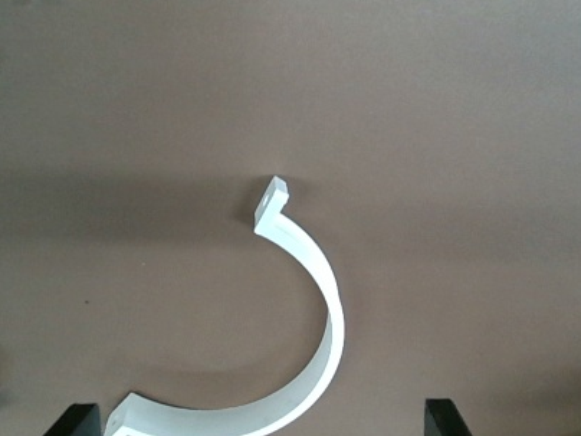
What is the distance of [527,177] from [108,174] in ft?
0.757

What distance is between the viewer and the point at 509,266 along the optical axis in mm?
335

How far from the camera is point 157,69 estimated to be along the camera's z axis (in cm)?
27.6

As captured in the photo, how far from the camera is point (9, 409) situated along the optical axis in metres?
0.353

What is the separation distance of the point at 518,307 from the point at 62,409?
0.963 feet

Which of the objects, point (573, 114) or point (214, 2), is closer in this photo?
point (214, 2)

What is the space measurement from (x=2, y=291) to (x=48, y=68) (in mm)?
132

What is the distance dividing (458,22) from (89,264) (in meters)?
0.237

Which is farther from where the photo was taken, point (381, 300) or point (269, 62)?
point (381, 300)

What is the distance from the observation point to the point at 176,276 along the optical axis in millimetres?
323

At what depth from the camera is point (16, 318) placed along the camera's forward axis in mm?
327

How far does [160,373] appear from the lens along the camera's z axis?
1.146 ft

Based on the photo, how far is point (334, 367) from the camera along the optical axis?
33.6cm

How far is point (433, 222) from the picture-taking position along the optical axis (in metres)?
0.320

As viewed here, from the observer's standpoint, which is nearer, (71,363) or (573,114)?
(573,114)

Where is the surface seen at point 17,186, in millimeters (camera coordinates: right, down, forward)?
(-144, -17, 296)

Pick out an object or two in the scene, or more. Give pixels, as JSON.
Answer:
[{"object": "white half-ring clip", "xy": [335, 337]}]

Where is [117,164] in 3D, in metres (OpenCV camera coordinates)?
(-0.091, -0.028, 0.295)
